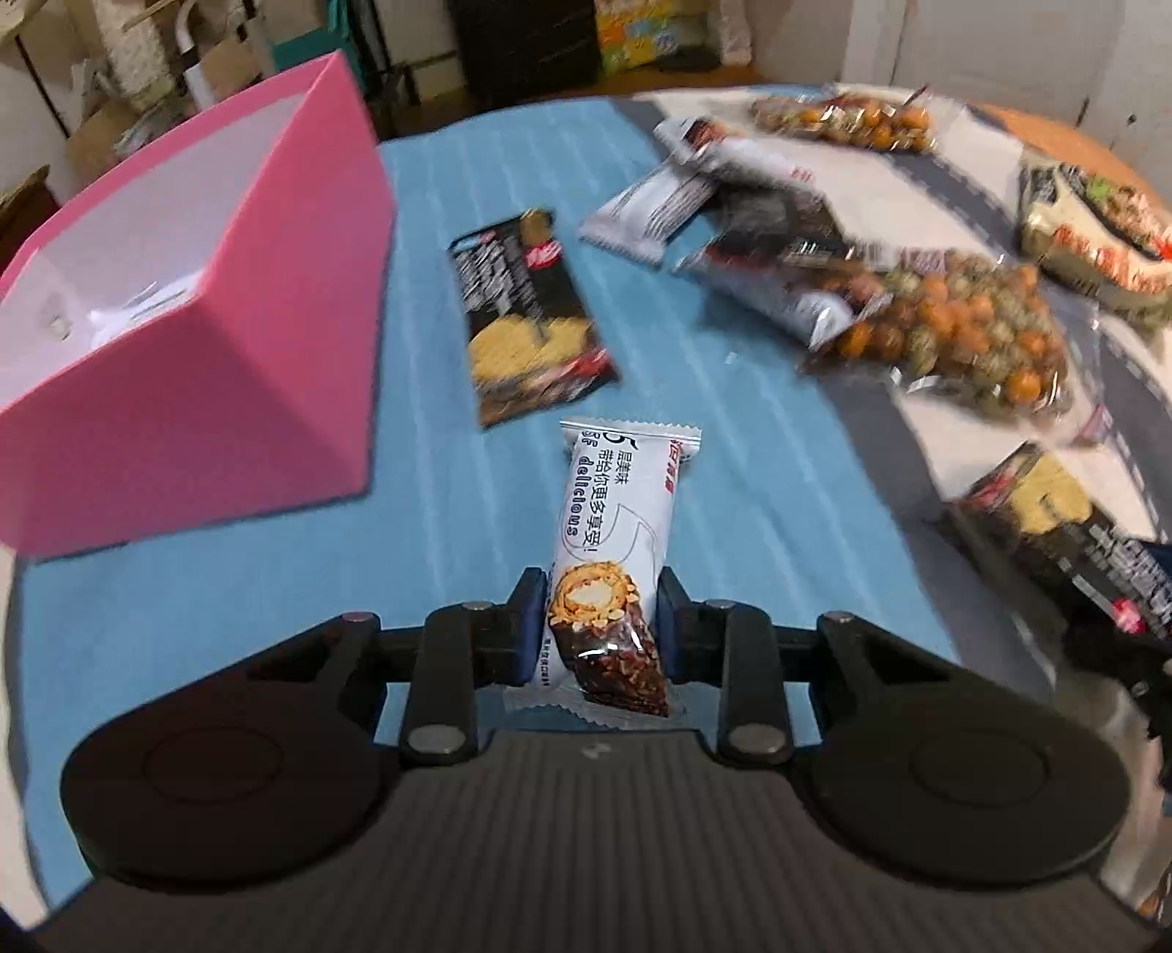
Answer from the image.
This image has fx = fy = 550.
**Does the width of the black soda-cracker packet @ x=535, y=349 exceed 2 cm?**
Yes.

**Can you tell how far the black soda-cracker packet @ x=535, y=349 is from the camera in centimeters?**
22.1 cm.

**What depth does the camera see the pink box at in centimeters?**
14.0 cm.

